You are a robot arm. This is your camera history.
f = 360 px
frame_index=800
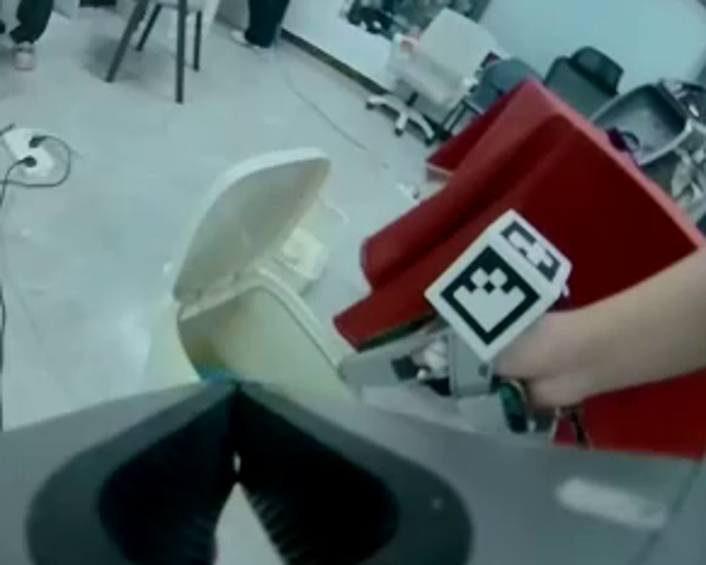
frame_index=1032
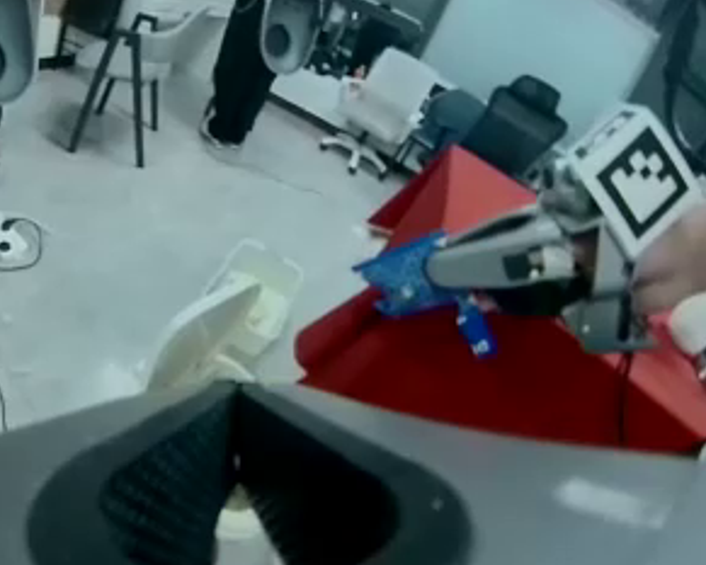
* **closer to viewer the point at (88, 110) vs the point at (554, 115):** The point at (88, 110)
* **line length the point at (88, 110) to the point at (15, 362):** 108 centimetres
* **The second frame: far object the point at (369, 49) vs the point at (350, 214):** The point at (369, 49)
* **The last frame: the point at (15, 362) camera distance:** 68 centimetres
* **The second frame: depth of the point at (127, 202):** 125 centimetres
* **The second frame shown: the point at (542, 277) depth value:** 27 centimetres
